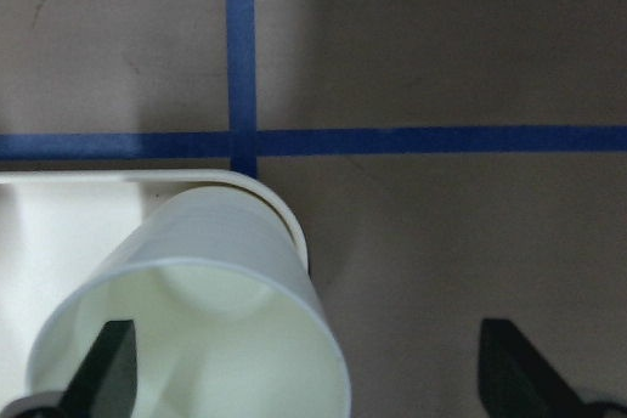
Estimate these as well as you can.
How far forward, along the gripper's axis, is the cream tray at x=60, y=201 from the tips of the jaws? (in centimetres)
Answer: 5.0 centimetres
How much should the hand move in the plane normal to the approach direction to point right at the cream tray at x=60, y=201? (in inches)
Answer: Left 3.5 inches, up 1.0 inches
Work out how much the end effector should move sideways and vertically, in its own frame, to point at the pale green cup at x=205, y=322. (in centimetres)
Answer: Left 3.7 centimetres, down 2.4 centimetres
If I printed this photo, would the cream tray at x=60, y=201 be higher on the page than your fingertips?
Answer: Yes
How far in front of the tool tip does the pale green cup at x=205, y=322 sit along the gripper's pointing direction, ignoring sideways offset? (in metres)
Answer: 0.056 metres
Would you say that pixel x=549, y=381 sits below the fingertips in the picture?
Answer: Yes
